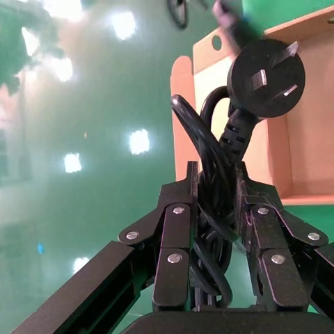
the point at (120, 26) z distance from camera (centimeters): 70.9
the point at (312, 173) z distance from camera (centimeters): 41.4
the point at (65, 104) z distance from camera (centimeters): 89.2
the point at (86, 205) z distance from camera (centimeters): 85.5
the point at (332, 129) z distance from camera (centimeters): 39.4
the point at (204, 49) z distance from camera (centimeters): 52.1
